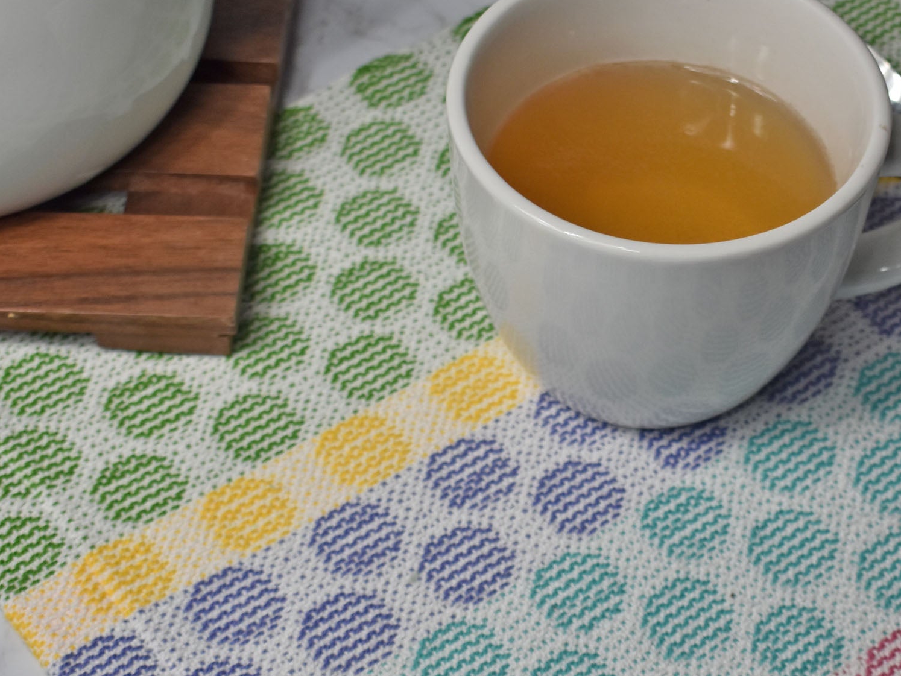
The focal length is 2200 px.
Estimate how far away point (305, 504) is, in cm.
49.2
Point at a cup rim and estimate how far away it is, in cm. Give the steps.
Location: (655, 245)
Edge pixels: (446, 96), (887, 143)
Span in pixels = √((887 - 446)² + (143 - 96)²) = 443 px
Real span ≈ 9.0 cm
Distance = focal length · real span / span in pixels = 2200 · 9.0 / 443 = 44.7 cm
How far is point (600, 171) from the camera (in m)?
0.484
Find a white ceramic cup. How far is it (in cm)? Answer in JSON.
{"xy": [686, 293], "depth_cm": 44.0}
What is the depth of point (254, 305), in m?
0.525
